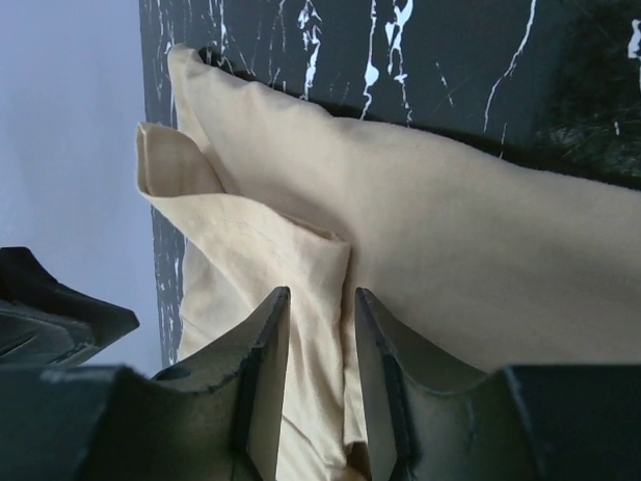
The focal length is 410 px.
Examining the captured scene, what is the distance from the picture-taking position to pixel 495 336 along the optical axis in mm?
109

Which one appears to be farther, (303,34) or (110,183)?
(110,183)

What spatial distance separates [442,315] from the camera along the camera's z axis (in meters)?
0.123

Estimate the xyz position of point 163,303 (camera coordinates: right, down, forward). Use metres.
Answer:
(-0.203, 0.082, 0.529)

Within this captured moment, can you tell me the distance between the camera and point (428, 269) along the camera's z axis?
0.124 meters

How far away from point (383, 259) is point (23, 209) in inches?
19.87

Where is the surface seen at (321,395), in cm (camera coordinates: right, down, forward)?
(0.0, 6.4, 16.8)

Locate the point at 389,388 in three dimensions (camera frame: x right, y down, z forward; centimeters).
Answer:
(1.2, 2.7, 7.3)

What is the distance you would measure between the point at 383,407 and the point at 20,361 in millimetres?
250

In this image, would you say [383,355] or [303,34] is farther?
[303,34]

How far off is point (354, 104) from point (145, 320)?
0.567 meters

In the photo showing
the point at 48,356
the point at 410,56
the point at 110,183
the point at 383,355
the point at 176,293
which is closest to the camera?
the point at 383,355

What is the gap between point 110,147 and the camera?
0.490 metres

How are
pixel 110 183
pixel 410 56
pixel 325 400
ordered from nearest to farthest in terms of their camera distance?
1. pixel 410 56
2. pixel 325 400
3. pixel 110 183

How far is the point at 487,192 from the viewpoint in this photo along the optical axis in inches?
3.98

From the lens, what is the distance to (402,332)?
0.098 metres

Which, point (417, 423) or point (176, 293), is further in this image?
point (176, 293)

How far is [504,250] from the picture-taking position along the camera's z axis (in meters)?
0.102

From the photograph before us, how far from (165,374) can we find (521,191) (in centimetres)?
8.6

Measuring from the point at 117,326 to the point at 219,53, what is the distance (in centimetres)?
19.0

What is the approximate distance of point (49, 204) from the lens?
488 mm

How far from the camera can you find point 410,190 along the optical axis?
0.123m

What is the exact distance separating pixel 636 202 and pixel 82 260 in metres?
0.594
